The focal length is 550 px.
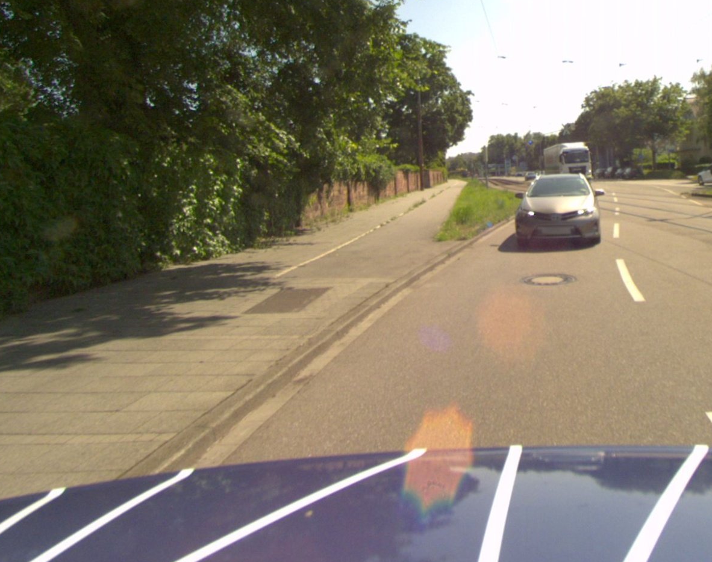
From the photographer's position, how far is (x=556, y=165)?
46551 mm

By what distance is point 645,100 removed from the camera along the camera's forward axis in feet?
179

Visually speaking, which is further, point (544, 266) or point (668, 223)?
point (668, 223)

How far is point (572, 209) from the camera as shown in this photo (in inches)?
434

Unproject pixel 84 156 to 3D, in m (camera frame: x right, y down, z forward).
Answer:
(-3.55, -1.81, 8.79)

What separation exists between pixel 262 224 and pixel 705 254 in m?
9.87

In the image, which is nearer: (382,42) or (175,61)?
(382,42)

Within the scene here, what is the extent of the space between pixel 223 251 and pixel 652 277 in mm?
8623

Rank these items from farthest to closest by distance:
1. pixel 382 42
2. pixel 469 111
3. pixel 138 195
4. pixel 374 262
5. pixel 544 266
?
1. pixel 469 111
2. pixel 374 262
3. pixel 138 195
4. pixel 544 266
5. pixel 382 42

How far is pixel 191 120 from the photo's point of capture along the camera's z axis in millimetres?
10644

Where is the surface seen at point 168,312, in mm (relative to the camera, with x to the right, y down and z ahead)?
(-2042, 297, 7623)

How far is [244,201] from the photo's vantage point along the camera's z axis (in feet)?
44.4

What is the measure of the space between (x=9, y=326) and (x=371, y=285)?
13.0ft

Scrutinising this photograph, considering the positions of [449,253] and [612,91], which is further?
[612,91]

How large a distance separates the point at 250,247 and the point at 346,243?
81.8 inches

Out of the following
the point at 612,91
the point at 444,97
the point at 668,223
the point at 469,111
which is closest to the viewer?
the point at 668,223

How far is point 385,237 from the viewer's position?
47.0ft

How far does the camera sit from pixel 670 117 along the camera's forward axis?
2269 inches

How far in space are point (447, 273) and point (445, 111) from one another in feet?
167

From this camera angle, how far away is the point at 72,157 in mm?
8706

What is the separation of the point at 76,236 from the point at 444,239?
678cm

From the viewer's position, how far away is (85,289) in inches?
345

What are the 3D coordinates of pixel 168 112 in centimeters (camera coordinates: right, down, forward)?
(-320, -310, 1092)
